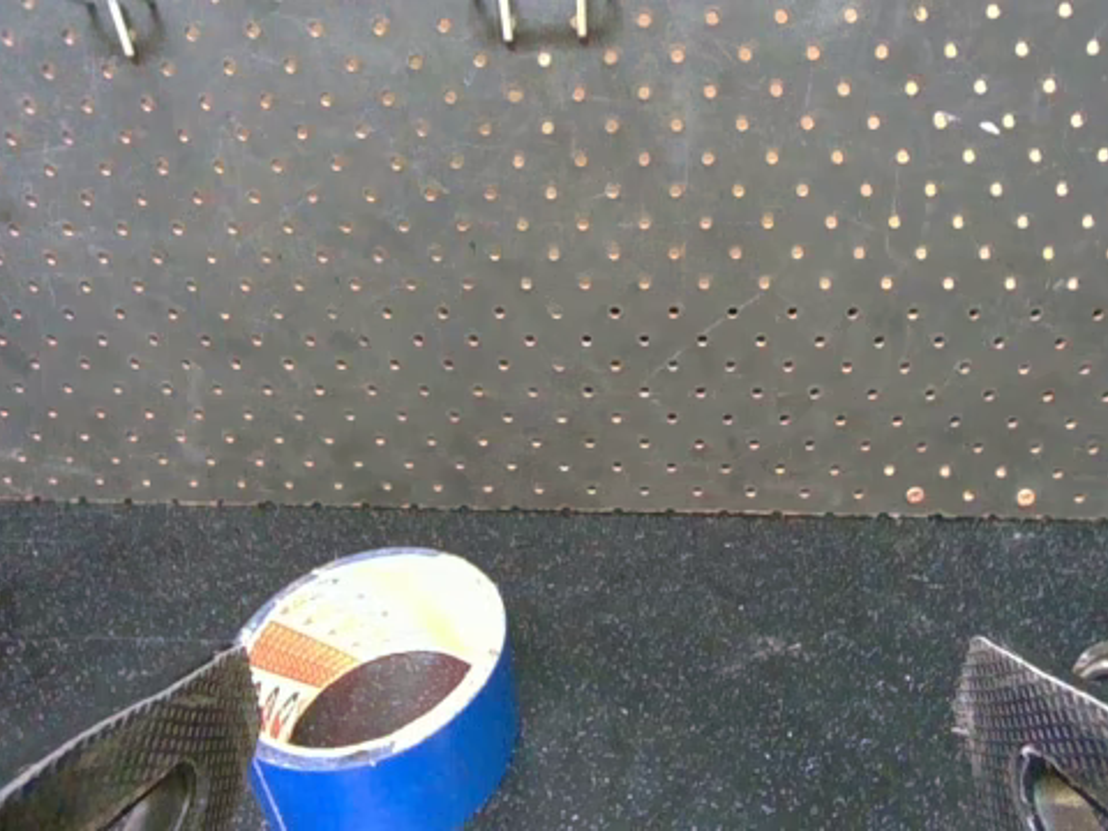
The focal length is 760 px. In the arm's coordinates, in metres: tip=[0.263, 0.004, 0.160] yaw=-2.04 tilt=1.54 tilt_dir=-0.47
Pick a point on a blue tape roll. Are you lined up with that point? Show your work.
Blue tape roll: pixel (409, 781)
Spot straight below the gripper: below the picture
Offset right in the picture ≈ -0.062 m
Offset up in the picture ≈ 0.064 m
Picture right, in the arm's axes = (cos(yaw), sin(yaw)) = (cos(-2.04), sin(-2.04)) = (-0.452, -0.892)
Picture up, in the arm's axes = (-sin(yaw), cos(yaw)) = (0.892, -0.452)
Move = offset right × picture right + offset up × picture up = -0.062 × (-0.452, -0.892) + 0.064 × (0.892, -0.452) = (0.085, 0.026) m
Target = tip + move = (0.263, 0.004) + (0.085, 0.026) = (0.348, 0.030) m
Distance to move = √(0.085² + 0.026²) = 0.089 m
Lined up (within 0.02 m)? 0.089 ≥ 0.02, so no
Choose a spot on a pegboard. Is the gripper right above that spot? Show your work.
Pegboard: pixel (846, 257)
Spot straight below the gripper: below the picture
Offset right in the picture ≈ 0.092 m
Offset up in the picture ≈ 0.233 m
Picture right, in the arm's axes = (cos(yaw), sin(yaw)) = (cos(-2.04), sin(-2.04)) = (-0.452, -0.892)
Picture up, in the arm's axes = (-sin(yaw), cos(yaw)) = (0.892, -0.452)
Move = offset right × picture right + offset up × picture up = 0.092 × (-0.452, -0.892) + 0.233 × (0.892, -0.452) = (0.166, -0.187) m
Target = tip + move = (0.263, 0.004) + (0.166, -0.187) = (0.429, -0.183) m
Distance to move = √(0.166² + (-0.187)²) = 0.250 m
Lined up (within 0.02 m)? 0.250 ≥ 0.02, so no
